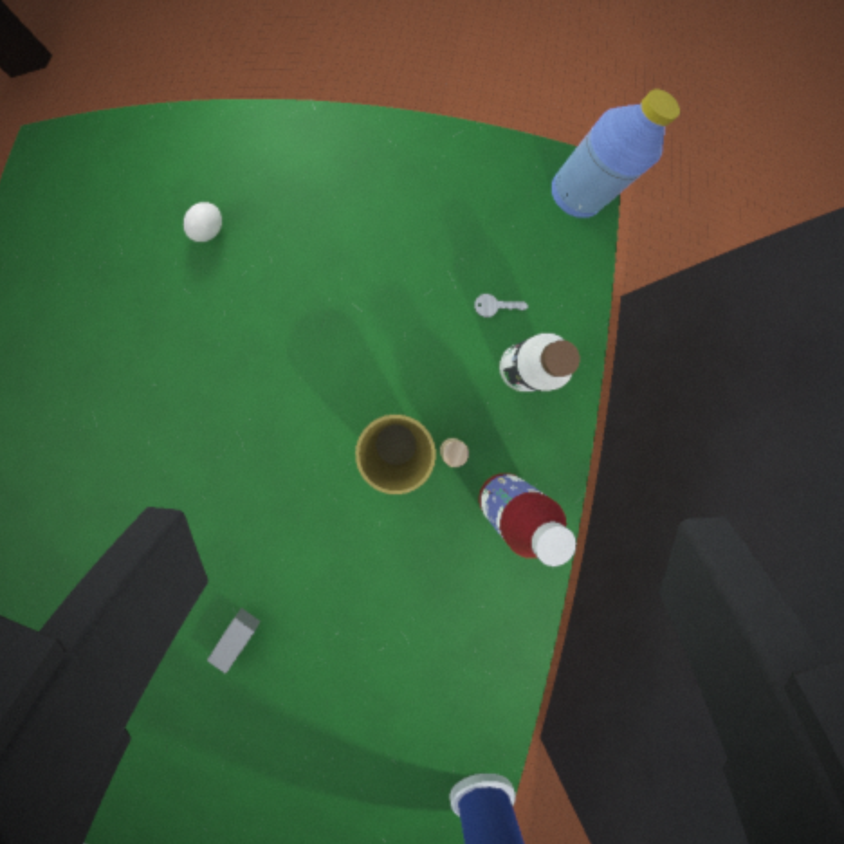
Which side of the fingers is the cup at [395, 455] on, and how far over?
69 mm left, approximately.
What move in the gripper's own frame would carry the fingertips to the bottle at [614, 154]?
Move 133 mm right, 142 mm up and 344 mm forward.
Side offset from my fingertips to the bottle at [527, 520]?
It comes to 52 mm right.
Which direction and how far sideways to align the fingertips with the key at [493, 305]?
About 31 mm right.
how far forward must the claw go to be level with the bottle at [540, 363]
Estimated 301 mm.
